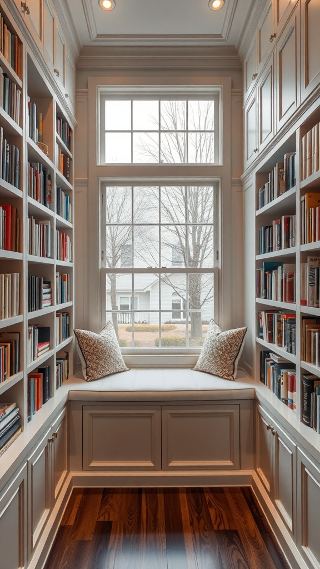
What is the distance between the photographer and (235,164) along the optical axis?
2.87 m

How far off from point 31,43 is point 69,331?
1.89m

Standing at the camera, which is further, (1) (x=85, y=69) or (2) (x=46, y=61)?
(1) (x=85, y=69)

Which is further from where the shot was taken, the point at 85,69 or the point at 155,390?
the point at 85,69

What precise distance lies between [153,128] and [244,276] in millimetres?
1537

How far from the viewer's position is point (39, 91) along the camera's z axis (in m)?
2.10

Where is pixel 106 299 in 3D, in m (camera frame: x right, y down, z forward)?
(-0.47, 0.13, 2.93)

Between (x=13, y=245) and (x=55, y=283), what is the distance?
0.66 m

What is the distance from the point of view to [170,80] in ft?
9.24

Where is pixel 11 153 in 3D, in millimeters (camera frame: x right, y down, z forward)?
(-692, -612, 1560)

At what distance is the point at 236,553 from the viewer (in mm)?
1743

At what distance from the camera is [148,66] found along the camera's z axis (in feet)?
9.20

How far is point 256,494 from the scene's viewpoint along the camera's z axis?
219cm

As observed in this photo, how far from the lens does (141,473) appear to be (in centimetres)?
229

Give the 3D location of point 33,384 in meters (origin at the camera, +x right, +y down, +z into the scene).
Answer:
(-0.71, 0.56, 1.88)

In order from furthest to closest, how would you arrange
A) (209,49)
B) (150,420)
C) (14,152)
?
(209,49)
(150,420)
(14,152)

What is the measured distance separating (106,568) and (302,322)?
5.13 ft

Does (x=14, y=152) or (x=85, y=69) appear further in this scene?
(x=85, y=69)

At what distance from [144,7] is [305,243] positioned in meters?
2.06

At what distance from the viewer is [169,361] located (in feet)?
9.41

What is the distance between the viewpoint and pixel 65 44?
2.45m

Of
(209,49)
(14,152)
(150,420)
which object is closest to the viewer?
(14,152)

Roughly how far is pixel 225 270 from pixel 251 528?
179 centimetres
